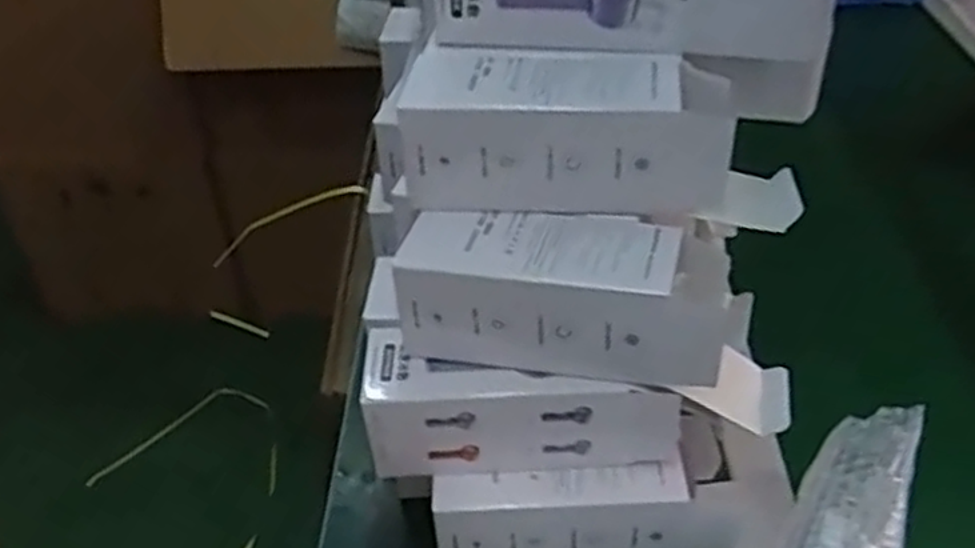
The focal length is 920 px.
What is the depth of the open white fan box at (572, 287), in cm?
56.4
